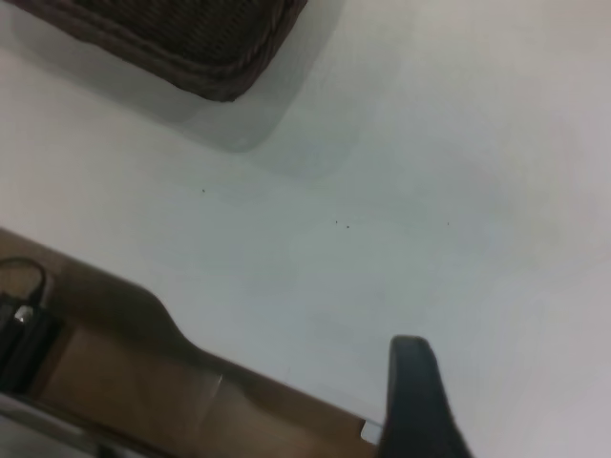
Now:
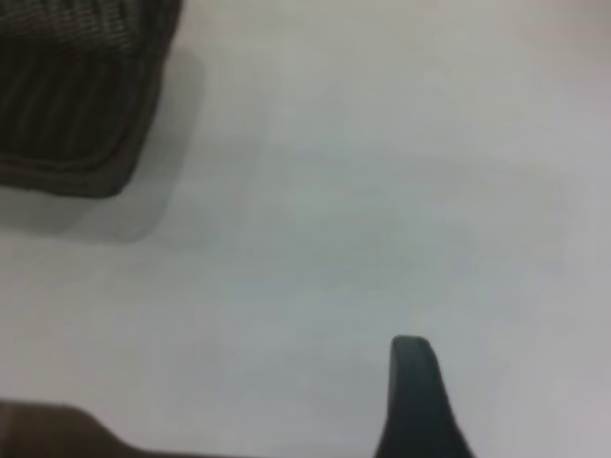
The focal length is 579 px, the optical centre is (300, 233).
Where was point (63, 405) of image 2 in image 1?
[138, 285]
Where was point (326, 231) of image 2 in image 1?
[422, 196]
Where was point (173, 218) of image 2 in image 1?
[278, 141]
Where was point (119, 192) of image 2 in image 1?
[234, 99]
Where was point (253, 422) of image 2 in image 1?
[302, 354]
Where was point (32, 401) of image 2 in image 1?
[113, 273]
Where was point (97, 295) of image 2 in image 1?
[191, 194]
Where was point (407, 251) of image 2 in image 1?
[496, 239]
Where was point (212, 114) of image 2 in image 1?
[343, 44]
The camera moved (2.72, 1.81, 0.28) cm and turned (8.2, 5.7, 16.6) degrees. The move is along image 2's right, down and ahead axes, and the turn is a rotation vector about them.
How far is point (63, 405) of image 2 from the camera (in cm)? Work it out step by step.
In image 1: (138, 285)
Lens distortion: small
Without the rotation = (138, 285) rotated by (-8.2, -5.7, -16.6) degrees = (104, 428)
Shift in x = 104 - 63 = 41 px
Pixels from centre = 104 - 300 = -196 px
Depth = (focal length × move right - pixels from centre × move ahead) / shift = (579 × 2.72 - (-196) × 0.28) / 41 = (1574.88 - (-54.88)) / 41 = 1629.76 / 41 = 39.8 cm
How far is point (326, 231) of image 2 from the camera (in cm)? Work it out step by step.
In image 1: (422, 196)
Lens distortion: small
Without the rotation = (422, 196) rotated by (-8.2, -5.7, -16.6) degrees = (360, 253)
Shift in x = 360 - 326 = 34 px
Pixels from centre = 360 - 300 = 60 px
Depth = (focal length × move right - pixels from centre × move ahead) / shift = (579 × 2.72 - 60 × 0.28) / 34 = (1574.88 - 16.8) / 34 = 1558.08 / 34 = 45.8 cm
